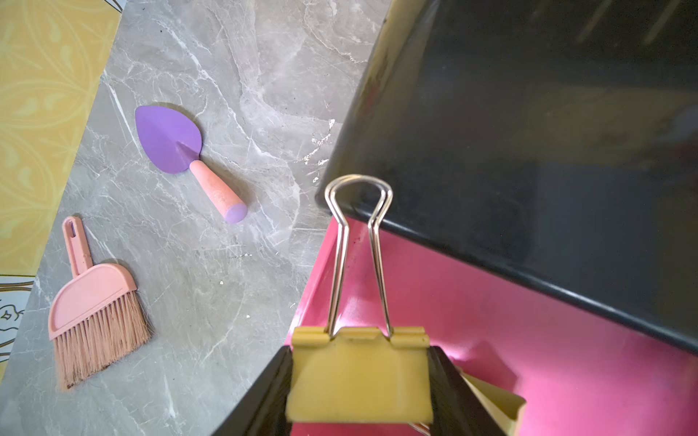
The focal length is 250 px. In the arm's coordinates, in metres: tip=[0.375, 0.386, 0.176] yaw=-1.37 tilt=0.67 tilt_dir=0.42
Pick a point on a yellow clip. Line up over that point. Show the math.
Yellow clip: pixel (359, 370)
Where the gripper would land: (357, 358)
Offset right in the image ≈ 0.003 m
Offset up in the image ≈ 0.000 m
Image right, in the arm's axes = (cos(yaw), sin(yaw)) = (cos(-1.37), sin(-1.37)) = (0.199, -0.980)
Image up, in the arm's axes = (-sin(yaw), cos(yaw)) = (0.980, 0.199)
Move = offset right × image right + offset up × image up = 0.003 × (0.199, -0.980) + 0.000 × (0.980, 0.199) = (0.001, -0.003) m
Target = tip + move = (0.375, 0.386) + (0.001, -0.003) = (0.376, 0.383) m
Distance to move = √(0.001² + (-0.003)²) = 0.003 m
Lined up to begin with (within 0.02 m)? 0.003 < 0.02, so yes
